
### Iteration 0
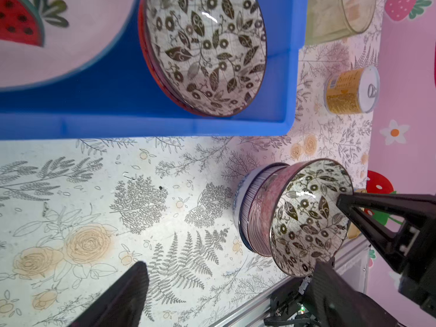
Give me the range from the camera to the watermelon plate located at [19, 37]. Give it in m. 0.13

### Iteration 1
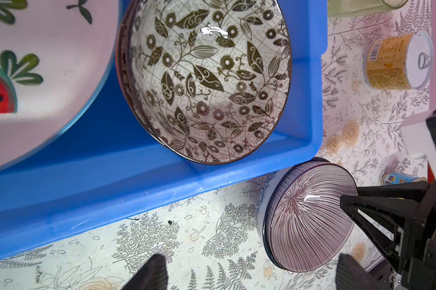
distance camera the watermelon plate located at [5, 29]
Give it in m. 0.14
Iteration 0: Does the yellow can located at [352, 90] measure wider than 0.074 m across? yep
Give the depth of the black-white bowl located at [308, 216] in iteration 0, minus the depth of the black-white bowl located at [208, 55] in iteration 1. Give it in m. 0.05
